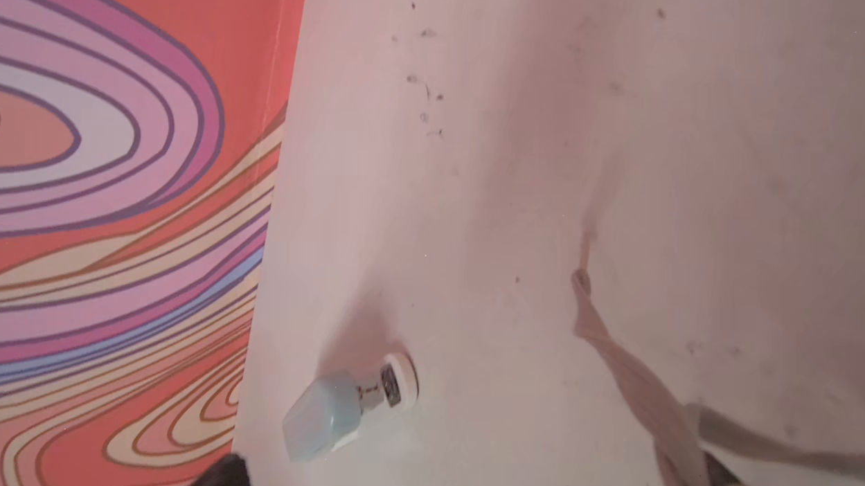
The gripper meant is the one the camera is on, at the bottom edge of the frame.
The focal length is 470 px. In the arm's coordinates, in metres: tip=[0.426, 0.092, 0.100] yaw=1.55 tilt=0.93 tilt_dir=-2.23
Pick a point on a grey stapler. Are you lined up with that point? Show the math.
Grey stapler: pixel (343, 410)
Where the gripper would land, going straight down: (673, 383)
Offset right in the image: about -0.144 m
Offset up in the image: about -0.036 m
Image right, in the arm's axes = (cos(yaw), sin(yaw)) = (cos(1.55), sin(1.55)) = (0.021, 1.000)
Image up, in the arm's axes = (-sin(yaw), cos(yaw)) = (-1.000, 0.021)
Move = offset right * image right + offset up * image up = -0.144 * (0.021, 1.000) + (-0.036) * (-1.000, 0.021) = (0.033, -0.145) m
Goal = tip + move = (0.426, 0.092) + (0.033, -0.145) = (0.459, -0.053) m
Length of the move = sqrt(0.033^2 + (-0.145)^2) = 0.149 m
Lined up (within 0.02 m)? 0.149 >= 0.02, so no
